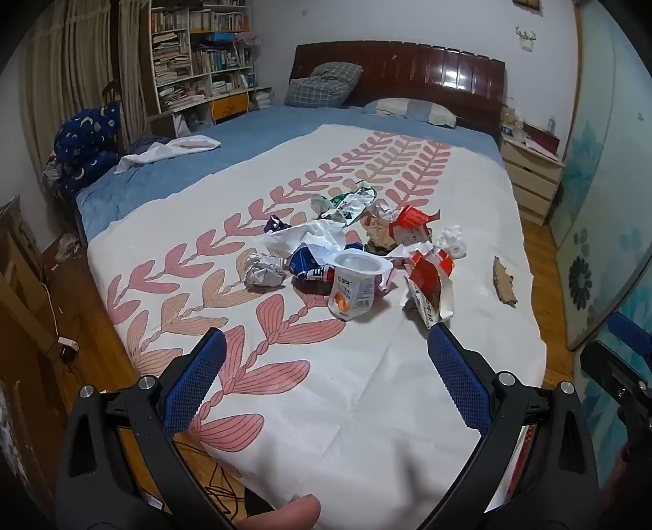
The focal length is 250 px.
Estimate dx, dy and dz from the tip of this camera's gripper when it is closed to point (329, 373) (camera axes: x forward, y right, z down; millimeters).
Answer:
(80, 3, 65)

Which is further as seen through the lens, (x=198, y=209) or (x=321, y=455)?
(x=198, y=209)

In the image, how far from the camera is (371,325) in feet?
0.858

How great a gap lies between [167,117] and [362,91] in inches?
60.21

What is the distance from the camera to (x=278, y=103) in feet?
7.143

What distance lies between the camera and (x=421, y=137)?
3.165 feet

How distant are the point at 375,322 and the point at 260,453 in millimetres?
178

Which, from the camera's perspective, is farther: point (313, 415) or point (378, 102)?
point (378, 102)

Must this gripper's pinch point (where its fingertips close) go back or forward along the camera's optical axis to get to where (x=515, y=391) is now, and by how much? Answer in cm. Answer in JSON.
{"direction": "back", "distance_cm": 7.8}

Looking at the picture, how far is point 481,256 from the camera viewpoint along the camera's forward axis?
1.187ft

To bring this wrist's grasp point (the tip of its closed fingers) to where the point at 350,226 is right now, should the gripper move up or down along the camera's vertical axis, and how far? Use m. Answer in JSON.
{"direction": "up", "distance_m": 0.100}

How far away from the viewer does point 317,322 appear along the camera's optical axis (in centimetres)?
26.4

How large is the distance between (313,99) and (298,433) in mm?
1865

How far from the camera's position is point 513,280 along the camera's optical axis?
329 millimetres

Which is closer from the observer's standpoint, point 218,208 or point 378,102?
point 218,208

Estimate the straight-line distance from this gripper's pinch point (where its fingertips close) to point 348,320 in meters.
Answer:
0.141

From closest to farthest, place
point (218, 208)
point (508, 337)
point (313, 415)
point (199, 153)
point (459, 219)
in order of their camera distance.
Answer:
point (313, 415)
point (508, 337)
point (459, 219)
point (218, 208)
point (199, 153)

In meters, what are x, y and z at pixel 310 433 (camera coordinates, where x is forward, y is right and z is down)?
(0.163, -0.012, 0.134)

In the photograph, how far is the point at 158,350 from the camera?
21.6 cm

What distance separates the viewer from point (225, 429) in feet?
0.526

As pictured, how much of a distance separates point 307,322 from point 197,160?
34.65 inches

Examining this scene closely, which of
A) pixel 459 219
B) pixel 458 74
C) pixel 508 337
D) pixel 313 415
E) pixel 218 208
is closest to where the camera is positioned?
pixel 313 415

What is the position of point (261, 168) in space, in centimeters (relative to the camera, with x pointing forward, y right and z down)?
(69.1, -19.0, -27.7)

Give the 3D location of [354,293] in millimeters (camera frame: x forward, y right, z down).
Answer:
(253, 29, 31)

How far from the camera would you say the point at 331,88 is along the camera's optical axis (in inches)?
57.79

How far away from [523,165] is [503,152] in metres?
0.167

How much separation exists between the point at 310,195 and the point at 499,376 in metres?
0.526
